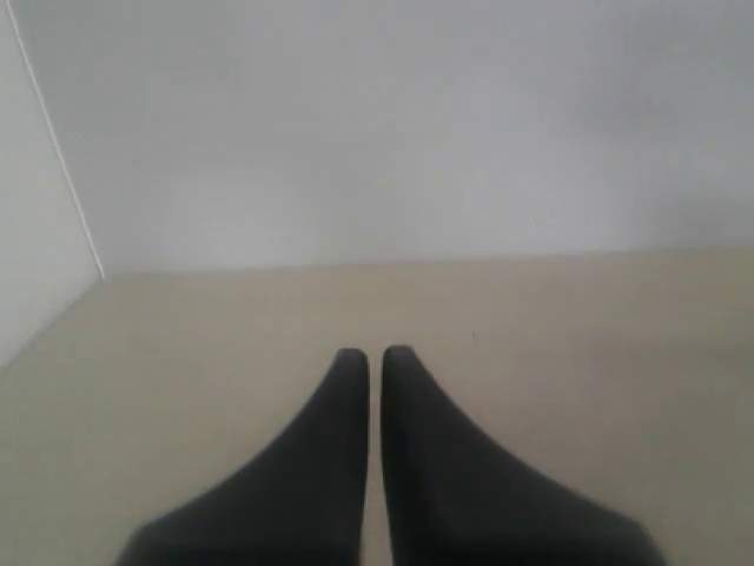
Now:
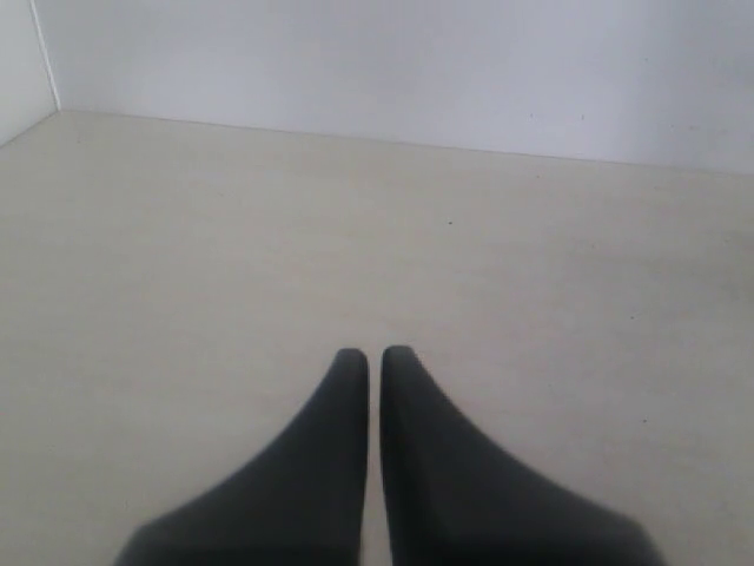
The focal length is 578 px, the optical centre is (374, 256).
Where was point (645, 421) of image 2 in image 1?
[689, 533]
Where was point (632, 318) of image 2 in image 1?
[661, 420]
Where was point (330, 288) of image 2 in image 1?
hidden
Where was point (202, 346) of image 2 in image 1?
hidden
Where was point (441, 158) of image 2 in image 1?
[452, 274]
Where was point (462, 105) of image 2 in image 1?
[464, 223]
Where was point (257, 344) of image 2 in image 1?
hidden
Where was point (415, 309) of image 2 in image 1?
hidden
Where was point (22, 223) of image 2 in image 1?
[74, 402]
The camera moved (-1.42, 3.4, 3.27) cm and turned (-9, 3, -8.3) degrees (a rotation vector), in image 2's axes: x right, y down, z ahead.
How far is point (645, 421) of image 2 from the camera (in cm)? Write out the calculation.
Same point in image 1: (689, 533)
Lens distortion: small
With the camera's turn undone = (689, 533) rotated by (9, -3, 8.3) degrees = (600, 459)
Shift in x = 600 - 645 = -45 px
Pixels from centre = 600 - 374 = 226 px
Depth = (focal length * move right - pixels from centre * move ahead) / shift = (578 * (-1.42) - 226 * 3.27) / (-45) = (-820.76 - 739.02) / (-45) = -1559.78 / (-45) = 34.7 cm
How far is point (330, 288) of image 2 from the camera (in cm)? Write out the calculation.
Same point in image 1: hidden, so can't triangulate
Estimated depth ≈ 43.5 cm
